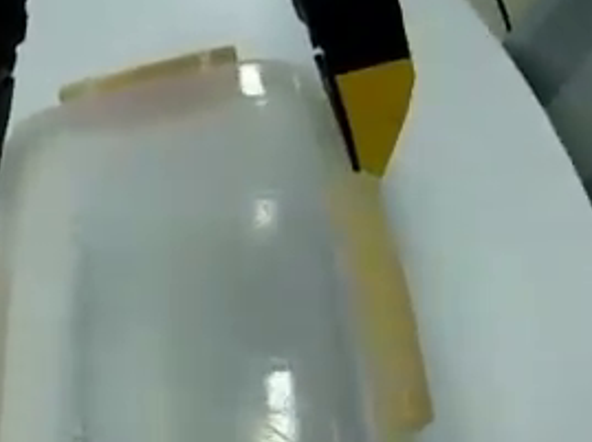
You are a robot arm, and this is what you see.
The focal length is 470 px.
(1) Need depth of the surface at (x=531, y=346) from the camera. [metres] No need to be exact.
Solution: 0.17
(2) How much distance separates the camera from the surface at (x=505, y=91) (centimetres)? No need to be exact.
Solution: 25
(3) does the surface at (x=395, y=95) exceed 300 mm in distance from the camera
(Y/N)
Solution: N
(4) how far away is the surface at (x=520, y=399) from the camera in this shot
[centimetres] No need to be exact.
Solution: 16
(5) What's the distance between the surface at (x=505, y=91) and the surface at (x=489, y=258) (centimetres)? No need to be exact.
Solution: 11
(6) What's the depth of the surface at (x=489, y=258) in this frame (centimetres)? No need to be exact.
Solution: 19
